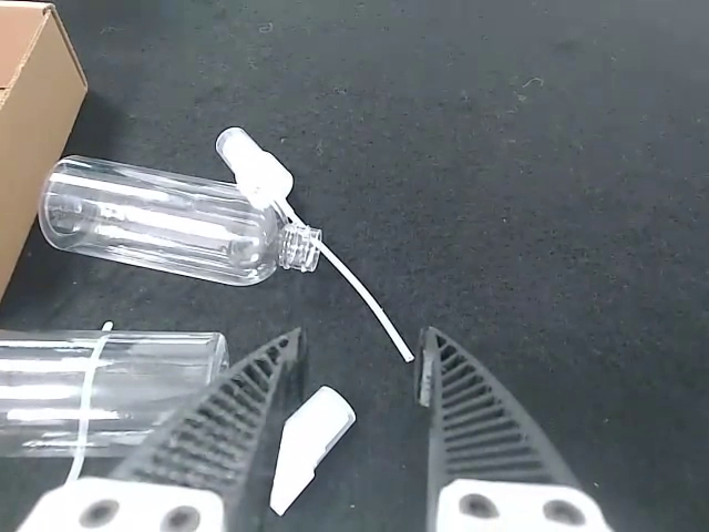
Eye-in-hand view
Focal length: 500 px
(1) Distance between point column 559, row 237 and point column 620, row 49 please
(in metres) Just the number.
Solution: 0.159
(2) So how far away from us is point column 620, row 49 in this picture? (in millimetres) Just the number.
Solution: 313
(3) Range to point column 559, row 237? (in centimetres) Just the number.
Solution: 23.6
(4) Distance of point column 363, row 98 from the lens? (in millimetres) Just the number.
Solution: 287
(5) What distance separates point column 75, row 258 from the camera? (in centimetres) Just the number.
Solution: 22.7
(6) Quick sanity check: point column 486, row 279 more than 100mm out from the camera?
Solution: yes
